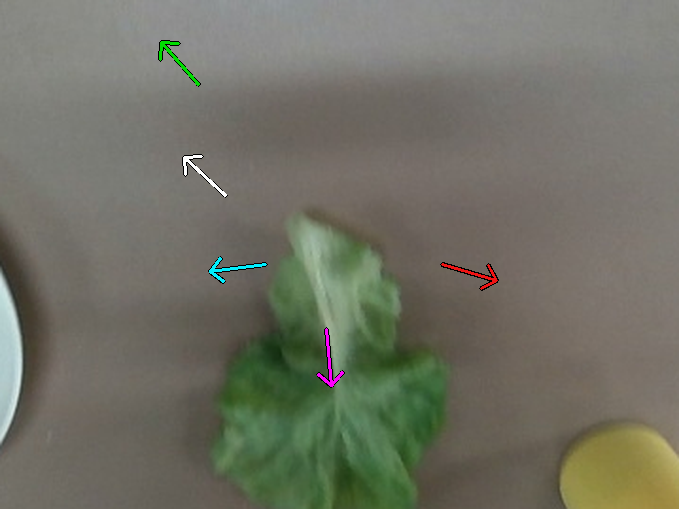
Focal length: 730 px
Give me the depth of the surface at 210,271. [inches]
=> 13.9 in.
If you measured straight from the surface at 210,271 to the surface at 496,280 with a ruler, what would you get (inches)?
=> 5.4 in.
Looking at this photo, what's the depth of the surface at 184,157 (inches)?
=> 13.2 in.
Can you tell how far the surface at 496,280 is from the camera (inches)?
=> 14.1 in.
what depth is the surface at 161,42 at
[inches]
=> 12.7 in.
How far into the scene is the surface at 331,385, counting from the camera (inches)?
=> 13.9 in.
